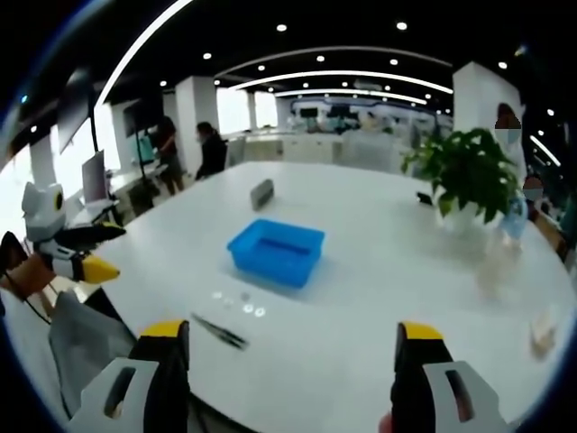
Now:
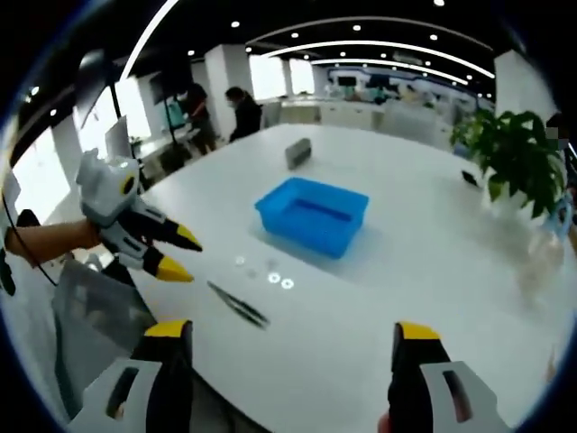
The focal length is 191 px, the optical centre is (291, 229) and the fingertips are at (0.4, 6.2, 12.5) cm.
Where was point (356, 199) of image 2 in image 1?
[314, 236]
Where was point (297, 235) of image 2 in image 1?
[265, 271]
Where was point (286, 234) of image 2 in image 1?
[255, 271]
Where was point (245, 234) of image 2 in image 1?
[219, 273]
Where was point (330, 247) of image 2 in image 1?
[293, 279]
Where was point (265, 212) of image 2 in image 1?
[236, 252]
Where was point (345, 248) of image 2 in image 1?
[307, 278]
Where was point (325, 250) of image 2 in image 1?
[290, 281]
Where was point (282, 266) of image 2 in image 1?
[254, 298]
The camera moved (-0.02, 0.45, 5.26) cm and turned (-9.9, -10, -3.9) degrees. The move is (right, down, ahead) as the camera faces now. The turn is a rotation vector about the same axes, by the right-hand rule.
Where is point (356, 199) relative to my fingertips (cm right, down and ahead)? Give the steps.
Same point in image 1: (314, 236)
Lens distortion: small
Corrected for the turn = (314, 236) rotated by (9.9, 10, 3.9) degrees = (350, 205)
Parallax in x = 350 − 356 = -6 px, too small to triangulate
Estimated depth ≈ 33.0 cm
Right of the camera ≈ 11.8 cm
Down from the camera ≈ -5.3 cm
Offset = (right, down, depth) − fingertips = (11.8, -5.3, 33.0) − (0.4, 6.2, 12.5) = (11.4, -11.5, 20.5) cm
If I closed now, would that point be between the fingertips? no
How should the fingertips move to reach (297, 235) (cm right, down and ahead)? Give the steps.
Same point in image 1: (265, 271)
Lens distortion: small
Corrected for the turn = (265, 271) rotated by (9.9, 10, 3.9) degrees = (297, 236)
Parallax in y = 236 − 235 = 1 px, too small to triangulate
Estimated depth ≈ 31.1 cm
Right of the camera = (x − centre x) × depth ÷ focal length = (297 − 291) × 31.1 ÷ 191 = 1.0 cm
Down from the camera = (y − centre y) × depth ÷ focal length = (235 − 229) × 31.1 ÷ 191 = 1.0 cm
Offset = (right, down, depth) − fingertips = (1.0, 1.0, 31.1) − (0.4, 6.2, 12.5) = (0.6, -5.2, 18.6) cm
If I closed now, would that point be between the fingertips? no
